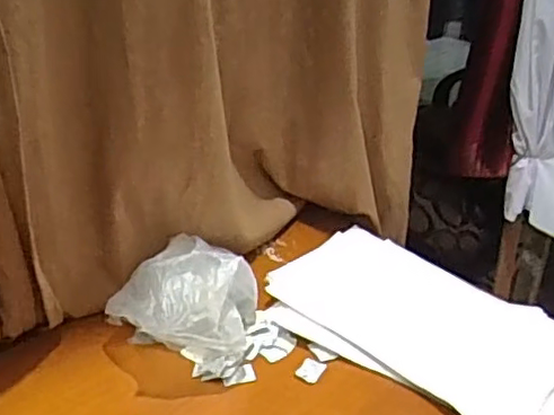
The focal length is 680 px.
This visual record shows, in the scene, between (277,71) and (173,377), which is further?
(277,71)

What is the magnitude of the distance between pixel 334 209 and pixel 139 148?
1.417ft

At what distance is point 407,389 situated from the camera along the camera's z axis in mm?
863

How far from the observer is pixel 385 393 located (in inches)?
33.82

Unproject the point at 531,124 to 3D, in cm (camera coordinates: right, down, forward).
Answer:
(44.0, -14.3, 119.0)

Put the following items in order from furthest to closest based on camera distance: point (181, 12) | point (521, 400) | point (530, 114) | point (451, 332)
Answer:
point (530, 114), point (451, 332), point (521, 400), point (181, 12)

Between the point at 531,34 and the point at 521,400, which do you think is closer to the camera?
the point at 521,400

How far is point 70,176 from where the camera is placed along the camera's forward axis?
83.2 centimetres

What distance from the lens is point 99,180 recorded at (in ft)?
2.799

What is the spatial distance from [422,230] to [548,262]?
0.491 meters

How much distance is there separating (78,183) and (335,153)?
1.403 ft

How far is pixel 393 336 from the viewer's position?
93.7cm

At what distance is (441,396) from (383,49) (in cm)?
49.8

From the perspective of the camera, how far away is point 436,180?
6.931ft

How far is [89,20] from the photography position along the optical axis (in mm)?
732

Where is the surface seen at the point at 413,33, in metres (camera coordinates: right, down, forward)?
(0.212, -0.271, 1.063)

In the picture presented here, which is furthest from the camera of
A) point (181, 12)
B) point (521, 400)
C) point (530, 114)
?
point (530, 114)

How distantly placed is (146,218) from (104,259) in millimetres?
83

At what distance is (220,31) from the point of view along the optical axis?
931mm

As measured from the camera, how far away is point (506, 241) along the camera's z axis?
1346 millimetres

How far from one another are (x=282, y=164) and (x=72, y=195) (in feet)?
1.334

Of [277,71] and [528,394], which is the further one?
[277,71]

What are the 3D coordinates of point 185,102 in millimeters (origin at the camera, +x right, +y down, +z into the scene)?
(-112, -129, 825)
